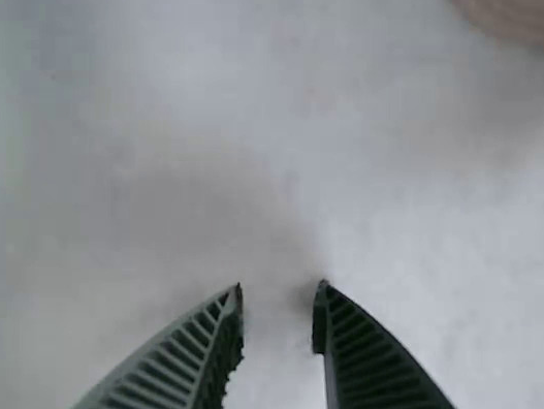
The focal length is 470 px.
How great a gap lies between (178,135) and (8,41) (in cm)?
5.3

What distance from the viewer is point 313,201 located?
0.408 ft

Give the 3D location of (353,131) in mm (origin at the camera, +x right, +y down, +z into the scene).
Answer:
(21, -19, 121)

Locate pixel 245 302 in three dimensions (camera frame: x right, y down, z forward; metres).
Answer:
(-0.008, 0.027, 0.130)

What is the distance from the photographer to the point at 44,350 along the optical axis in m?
0.140

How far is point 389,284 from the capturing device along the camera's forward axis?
12.5cm

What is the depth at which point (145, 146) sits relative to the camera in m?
0.128

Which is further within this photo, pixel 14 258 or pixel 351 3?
pixel 14 258

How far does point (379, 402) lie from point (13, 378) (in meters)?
0.117

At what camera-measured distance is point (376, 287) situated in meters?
0.125

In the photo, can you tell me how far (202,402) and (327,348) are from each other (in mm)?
30

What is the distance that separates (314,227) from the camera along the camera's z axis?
0.411 feet

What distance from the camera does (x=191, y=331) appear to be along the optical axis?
0.107m

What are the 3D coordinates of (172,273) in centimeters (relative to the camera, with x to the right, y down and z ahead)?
(-2.8, 2.0, 13.2)

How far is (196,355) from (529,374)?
8.8 centimetres

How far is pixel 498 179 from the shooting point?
118 millimetres

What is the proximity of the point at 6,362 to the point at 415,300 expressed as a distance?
0.124 metres

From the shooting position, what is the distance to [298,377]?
0.131 m

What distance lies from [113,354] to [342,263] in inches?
2.88
